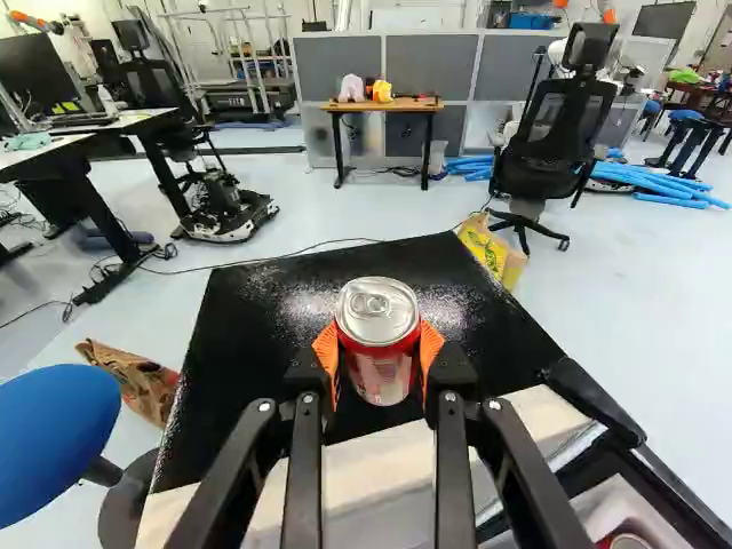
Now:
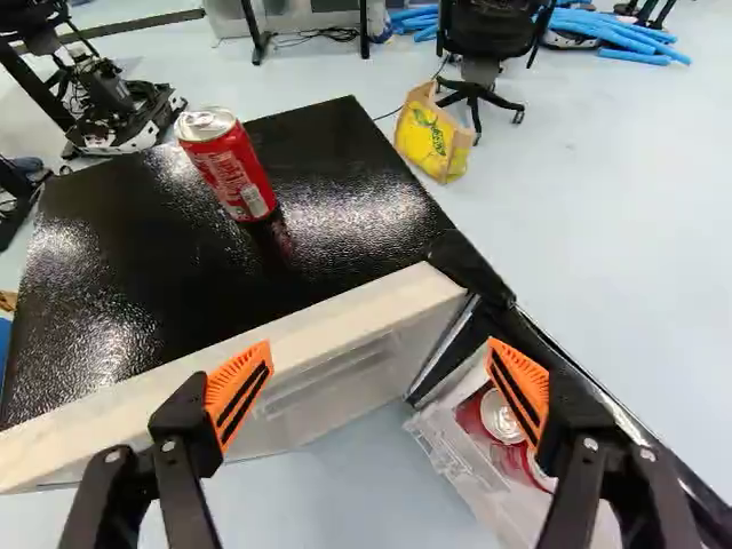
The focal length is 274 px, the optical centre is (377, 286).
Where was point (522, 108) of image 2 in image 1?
[567, 238]
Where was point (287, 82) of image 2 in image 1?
[359, 202]
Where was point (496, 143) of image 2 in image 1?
[544, 265]
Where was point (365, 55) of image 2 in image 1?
[424, 188]
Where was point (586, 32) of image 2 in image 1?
[622, 180]
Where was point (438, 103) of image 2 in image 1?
[490, 228]
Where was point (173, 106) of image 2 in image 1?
[269, 211]
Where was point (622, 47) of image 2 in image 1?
[658, 193]
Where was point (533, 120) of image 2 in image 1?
[578, 249]
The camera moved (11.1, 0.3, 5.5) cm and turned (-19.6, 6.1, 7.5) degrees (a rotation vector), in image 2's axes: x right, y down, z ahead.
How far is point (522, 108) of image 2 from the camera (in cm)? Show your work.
Same point in image 1: (567, 238)
Lens distortion: small
With the camera's turn undone = (567, 238) rotated by (19.6, -6.1, -7.5) degrees = (535, 112)
Shift in x = 535 - 522 = 13 px
Pixels from centre = 535 - 377 = 158 px
Depth = (focal length × move right - pixels from centre × move ahead) / shift = (274 × 11.1 - 158 × 5.5) / 13 = (3041.4 - 869) / 13 = 2172.4 / 13 = 167.1 cm
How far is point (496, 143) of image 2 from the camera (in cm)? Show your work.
Same point in image 1: (544, 265)
Lens distortion: small
With the camera's turn undone = (544, 265) rotated by (19.6, -6.1, -7.5) degrees = (510, 147)
Shift in x = 510 - 496 = 14 px
Pixels from centre = 510 - 377 = 133 px
Depth = (focal length × move right - pixels from centre × move ahead) / shift = (274 × 11.1 - 133 × 5.5) / 14 = (3041.4 - 731.5) / 14 = 2309.9 / 14 = 165.0 cm
